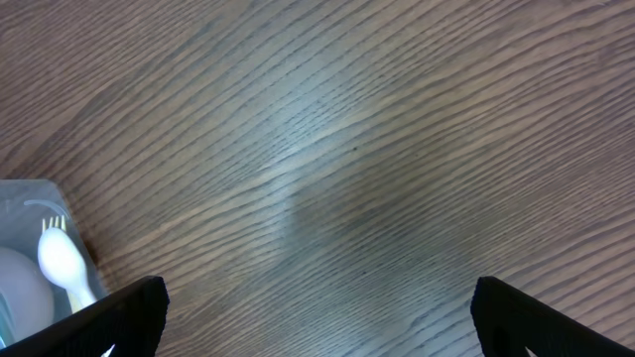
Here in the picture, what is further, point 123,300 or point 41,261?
point 41,261

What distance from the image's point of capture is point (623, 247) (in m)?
0.24

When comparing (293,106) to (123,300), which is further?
(293,106)

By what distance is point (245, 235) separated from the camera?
260 mm

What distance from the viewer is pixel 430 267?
0.826 feet

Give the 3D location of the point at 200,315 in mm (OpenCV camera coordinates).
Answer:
(-95, 116, 268)

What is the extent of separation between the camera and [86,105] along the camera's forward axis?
0.26 meters

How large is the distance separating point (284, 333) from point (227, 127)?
17.4cm

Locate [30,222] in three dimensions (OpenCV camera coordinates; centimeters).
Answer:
(-24.0, 3.8, 26.9)

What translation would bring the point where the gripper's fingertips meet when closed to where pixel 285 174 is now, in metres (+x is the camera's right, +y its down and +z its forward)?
(-0.023, -0.037, 0.160)

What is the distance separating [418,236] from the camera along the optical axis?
0.822 feet

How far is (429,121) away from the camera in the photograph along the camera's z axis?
24.4 cm

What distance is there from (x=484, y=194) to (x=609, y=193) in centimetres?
9.1

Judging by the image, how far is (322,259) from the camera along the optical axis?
257 millimetres

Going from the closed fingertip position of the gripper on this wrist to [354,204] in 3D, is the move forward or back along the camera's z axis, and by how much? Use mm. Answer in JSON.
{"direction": "forward", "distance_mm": 158}

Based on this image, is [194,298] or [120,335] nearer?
[120,335]

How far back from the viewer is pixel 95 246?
0.27 metres

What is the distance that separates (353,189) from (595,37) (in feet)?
0.68

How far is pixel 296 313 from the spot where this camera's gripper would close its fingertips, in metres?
0.18

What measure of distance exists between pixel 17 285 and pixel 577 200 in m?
0.44

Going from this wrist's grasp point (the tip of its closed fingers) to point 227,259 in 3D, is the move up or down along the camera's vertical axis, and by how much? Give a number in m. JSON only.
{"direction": "down", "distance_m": 0.032}

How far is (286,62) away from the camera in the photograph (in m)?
0.25

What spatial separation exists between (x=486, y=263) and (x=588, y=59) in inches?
6.62

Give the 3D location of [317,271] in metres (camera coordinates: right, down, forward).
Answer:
(0.002, 0.075, 0.258)

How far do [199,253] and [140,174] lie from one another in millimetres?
82

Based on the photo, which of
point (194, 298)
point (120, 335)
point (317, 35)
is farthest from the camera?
point (194, 298)

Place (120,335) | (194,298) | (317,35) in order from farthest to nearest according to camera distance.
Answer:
1. (194,298)
2. (317,35)
3. (120,335)
